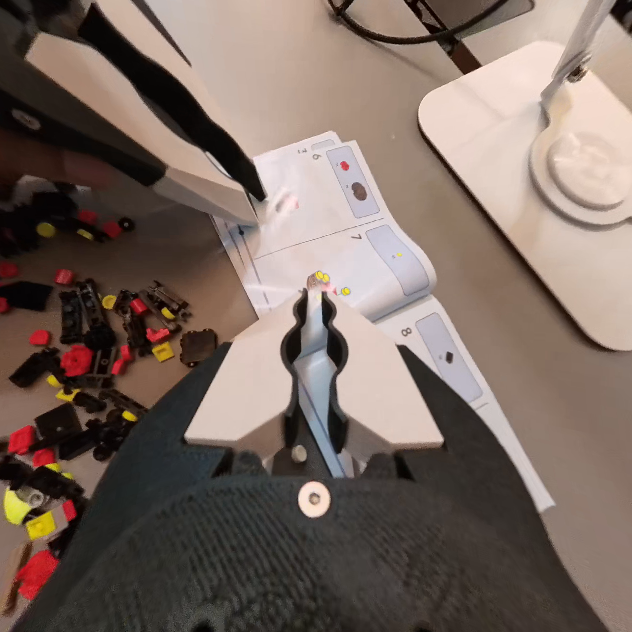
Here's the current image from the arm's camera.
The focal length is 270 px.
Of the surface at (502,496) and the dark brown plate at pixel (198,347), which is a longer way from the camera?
The dark brown plate at pixel (198,347).
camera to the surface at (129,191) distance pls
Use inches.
~6 inches.
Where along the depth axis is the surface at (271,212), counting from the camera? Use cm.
~17 centimetres.
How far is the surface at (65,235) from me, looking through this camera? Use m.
~0.15 metres.
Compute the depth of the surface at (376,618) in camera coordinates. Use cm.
~4 centimetres.
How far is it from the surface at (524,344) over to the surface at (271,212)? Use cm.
~18 centimetres.
